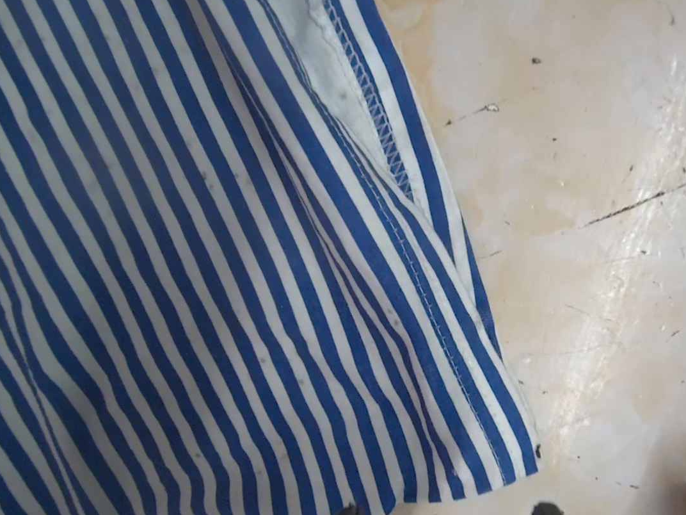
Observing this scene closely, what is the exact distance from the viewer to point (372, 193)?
0.448 feet

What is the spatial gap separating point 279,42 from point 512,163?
0.255 feet

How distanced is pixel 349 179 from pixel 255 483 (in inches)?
4.17

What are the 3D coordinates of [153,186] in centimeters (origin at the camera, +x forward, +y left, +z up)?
(15.9, 5.9, 2.1)

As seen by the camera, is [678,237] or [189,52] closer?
[678,237]

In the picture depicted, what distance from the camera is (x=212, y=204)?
6.09 inches

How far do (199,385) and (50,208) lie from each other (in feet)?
0.234

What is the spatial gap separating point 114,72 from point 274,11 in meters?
0.054

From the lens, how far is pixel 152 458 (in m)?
0.166

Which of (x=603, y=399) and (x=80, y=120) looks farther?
(x=80, y=120)

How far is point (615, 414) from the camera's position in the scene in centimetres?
12.7

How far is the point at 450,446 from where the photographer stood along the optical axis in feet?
0.452

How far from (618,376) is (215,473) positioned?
0.145m

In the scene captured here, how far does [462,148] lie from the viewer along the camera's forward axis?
0.444 feet

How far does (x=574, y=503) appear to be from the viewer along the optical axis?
13.2 cm

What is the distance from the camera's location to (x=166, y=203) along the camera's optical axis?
0.521 ft

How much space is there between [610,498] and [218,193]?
16.5 cm

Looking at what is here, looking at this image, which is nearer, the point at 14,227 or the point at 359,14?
the point at 359,14

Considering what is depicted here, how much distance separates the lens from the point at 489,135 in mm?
133

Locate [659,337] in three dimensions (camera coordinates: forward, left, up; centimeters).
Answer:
(12.3, -10.5, -2.5)

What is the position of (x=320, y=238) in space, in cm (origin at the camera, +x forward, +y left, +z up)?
(14.6, 0.6, 0.5)
